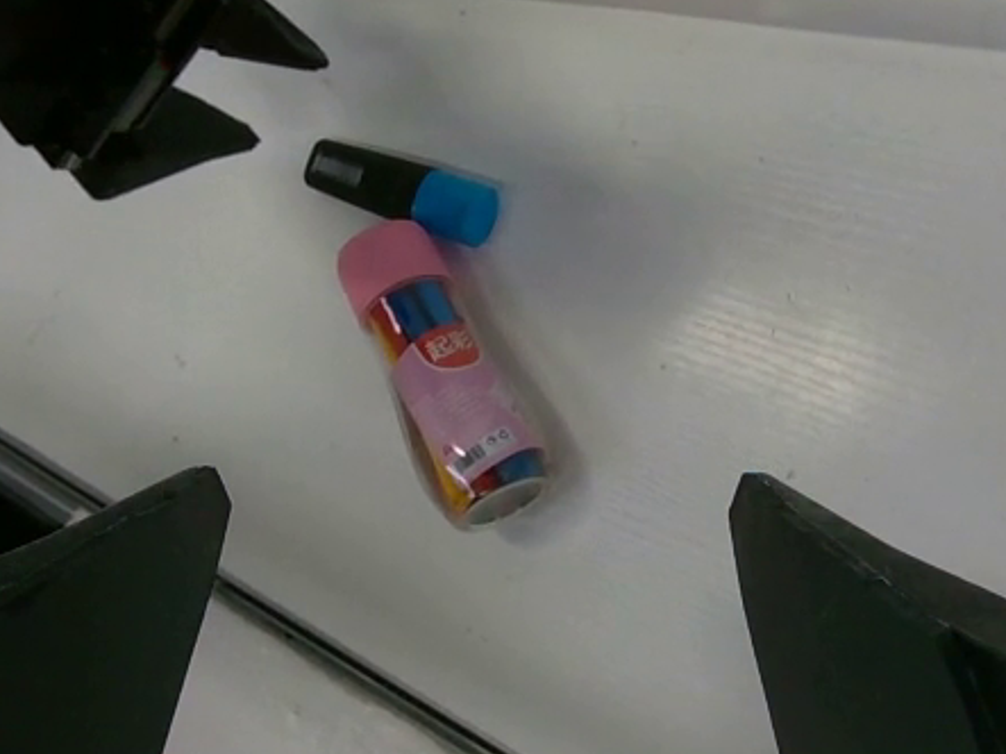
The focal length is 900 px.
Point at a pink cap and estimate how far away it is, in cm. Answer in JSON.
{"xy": [393, 253], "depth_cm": 35.4}
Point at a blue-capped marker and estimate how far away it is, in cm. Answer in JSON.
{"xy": [400, 189], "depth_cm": 38.1}
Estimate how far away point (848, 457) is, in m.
0.294
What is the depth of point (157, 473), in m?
0.457
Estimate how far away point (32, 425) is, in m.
0.514
